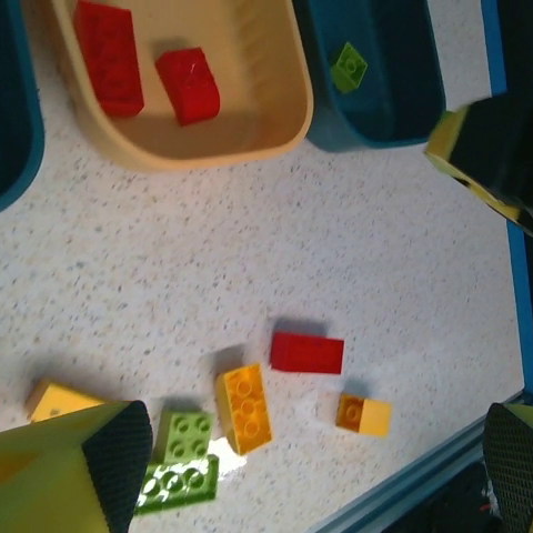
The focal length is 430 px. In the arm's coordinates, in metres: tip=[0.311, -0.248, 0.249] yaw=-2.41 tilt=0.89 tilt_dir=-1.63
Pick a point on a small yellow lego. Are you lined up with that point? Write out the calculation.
Small yellow lego: pixel (50, 400)
Going straight down, the gripper lands at: (71, 348)
Gap right in the picture ~ -0.016 m
Gap up in the picture ~ -0.025 m
Picture right, in the arm's axes = (cos(yaw), sin(yaw)) = (cos(-2.41), sin(-2.41)) = (-0.744, -0.668)
Picture up, in the arm's axes = (-sin(yaw), cos(yaw)) = (0.668, -0.744)
Move = gap right * picture right + gap up * picture up = -0.016 * (-0.744, -0.668) + (-0.025) * (0.668, -0.744) = (-0.005, 0.029) m
New position = tip + move = (0.311, -0.248) + (-0.005, 0.029) = (0.306, -0.219) m
Distance to move = sqrt((-0.005)**2 + 0.029**2) = 0.029 m
Lined up (within 0.02 m)? 0.029 >= 0.02, so no
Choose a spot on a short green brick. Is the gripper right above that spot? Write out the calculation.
Short green brick: pixel (183, 433)
Going straight down, the gripper lands at: (71, 348)
Gap right in the picture ~ 0.067 m
Gap up in the picture ~ -0.059 m
Picture right, in the arm's axes = (cos(yaw), sin(yaw)) = (cos(-2.41), sin(-2.41)) = (-0.744, -0.668)
Picture up, in the arm's axes = (-sin(yaw), cos(yaw)) = (0.668, -0.744)
Move = gap right * picture right + gap up * picture up = 0.067 * (-0.744, -0.668) + (-0.059) * (0.668, -0.744) = (-0.089, -0.001) m
New position = tip + move = (0.311, -0.248) + (-0.089, -0.001) = (0.222, -0.249) m
Distance to move = sqrt((-0.089)**2 + (-0.001)**2) = 0.089 m
Lined up (within 0.02 m)? 0.089 >= 0.02, so no
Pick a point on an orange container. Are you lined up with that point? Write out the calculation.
Orange container: pixel (250, 41)
Going straight down, the gripper lands at: (71, 348)
Gap right in the picture ~ 0.109 m
Gap up in the picture ~ 0.242 m
Picture right, in the arm's axes = (cos(yaw), sin(yaw)) = (cos(-2.41), sin(-2.41)) = (-0.744, -0.668)
Picture up, in the arm's axes = (-sin(yaw), cos(yaw)) = (0.668, -0.744)
Move = gap right * picture right + gap up * picture up = 0.109 * (-0.744, -0.668) + 0.242 * (0.668, -0.744) = (0.081, -0.253) m
New position = tip + move = (0.311, -0.248) + (0.081, -0.253) = (0.392, -0.501) m
Distance to move = sqrt(0.081**2 + (-0.253)**2) = 0.266 m
Lined up (within 0.02 m)? 0.266 >= 0.02, so no
